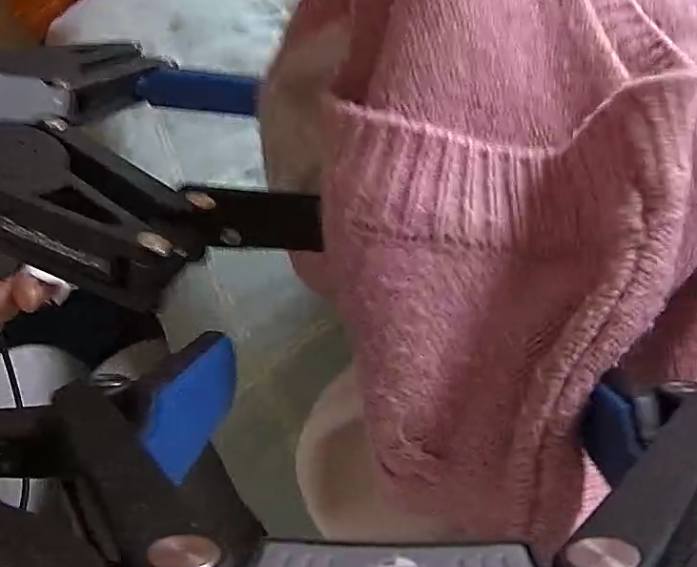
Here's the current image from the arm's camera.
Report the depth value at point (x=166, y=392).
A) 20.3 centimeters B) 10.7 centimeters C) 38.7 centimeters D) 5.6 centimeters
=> B) 10.7 centimeters
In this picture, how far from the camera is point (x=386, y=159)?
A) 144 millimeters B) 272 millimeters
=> A) 144 millimeters
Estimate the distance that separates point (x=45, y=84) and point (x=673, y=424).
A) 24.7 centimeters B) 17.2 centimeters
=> A) 24.7 centimeters
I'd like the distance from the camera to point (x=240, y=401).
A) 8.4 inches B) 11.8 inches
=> B) 11.8 inches
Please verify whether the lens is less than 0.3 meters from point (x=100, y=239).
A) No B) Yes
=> B) Yes
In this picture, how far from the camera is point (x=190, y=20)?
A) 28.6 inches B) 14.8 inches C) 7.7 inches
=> A) 28.6 inches
